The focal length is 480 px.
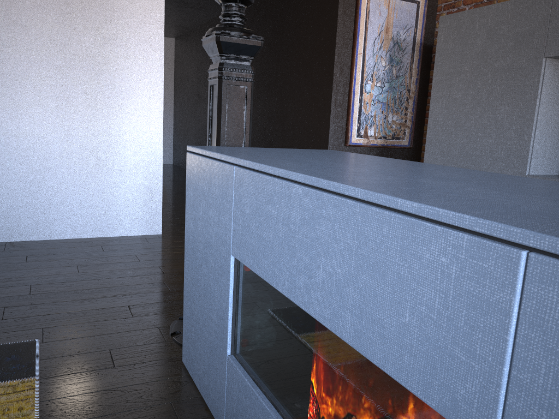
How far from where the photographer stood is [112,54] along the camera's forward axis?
11.5 ft

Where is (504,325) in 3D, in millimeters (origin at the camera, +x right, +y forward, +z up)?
(253, 545, -128)

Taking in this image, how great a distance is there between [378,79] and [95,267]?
9.76 feet

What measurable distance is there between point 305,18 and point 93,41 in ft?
7.08

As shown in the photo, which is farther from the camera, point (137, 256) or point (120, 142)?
point (120, 142)

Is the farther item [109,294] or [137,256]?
[137,256]

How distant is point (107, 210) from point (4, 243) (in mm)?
723

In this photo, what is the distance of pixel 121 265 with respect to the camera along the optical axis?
3036 mm

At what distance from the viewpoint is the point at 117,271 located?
9.57 ft

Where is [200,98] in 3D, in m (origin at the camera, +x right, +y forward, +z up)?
(-1.29, 7.91, 1.87)

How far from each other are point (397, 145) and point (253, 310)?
377 centimetres

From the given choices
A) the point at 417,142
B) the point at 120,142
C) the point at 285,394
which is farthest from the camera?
the point at 417,142

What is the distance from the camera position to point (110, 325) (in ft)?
7.14

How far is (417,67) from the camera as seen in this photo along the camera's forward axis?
4639mm

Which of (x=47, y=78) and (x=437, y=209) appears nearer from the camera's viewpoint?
(x=437, y=209)

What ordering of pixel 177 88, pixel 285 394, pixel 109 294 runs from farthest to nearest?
pixel 177 88 > pixel 109 294 > pixel 285 394

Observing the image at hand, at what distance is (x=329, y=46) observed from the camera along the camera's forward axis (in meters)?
4.37

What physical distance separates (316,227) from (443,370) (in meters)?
0.36

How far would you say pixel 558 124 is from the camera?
311 cm

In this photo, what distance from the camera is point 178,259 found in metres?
3.24

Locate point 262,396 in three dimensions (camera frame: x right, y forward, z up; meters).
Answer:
(-0.04, 1.19, -0.45)

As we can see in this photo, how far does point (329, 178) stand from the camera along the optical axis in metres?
0.90

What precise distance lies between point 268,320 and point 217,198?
1.40 ft
